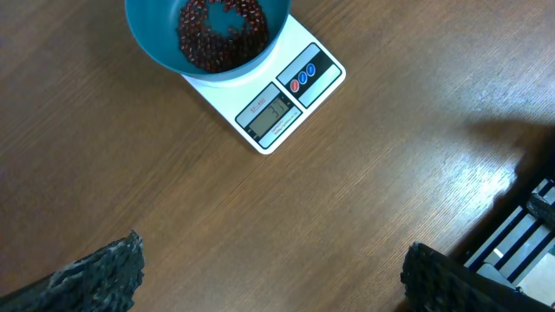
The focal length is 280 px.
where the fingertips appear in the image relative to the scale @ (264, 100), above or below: below
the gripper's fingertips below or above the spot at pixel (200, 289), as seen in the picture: above
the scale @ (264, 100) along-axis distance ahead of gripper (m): 0.276
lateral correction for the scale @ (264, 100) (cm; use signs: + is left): 1.7
